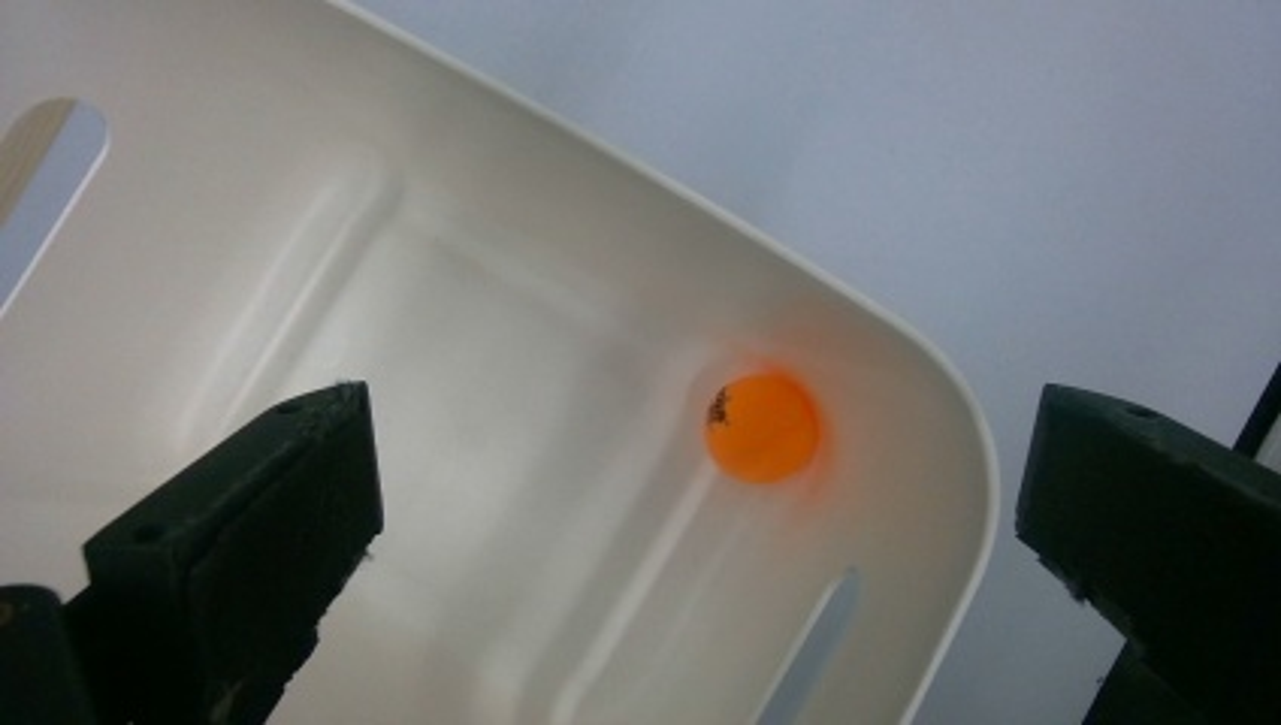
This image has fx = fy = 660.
Tell me if the small orange ball is wider than 3 inches.
Answer:
No
Give me the depth of the cream plastic bin. Answer in a sentence.
Answer:
In this image, the depth of the cream plastic bin is roughly 11.0 inches.
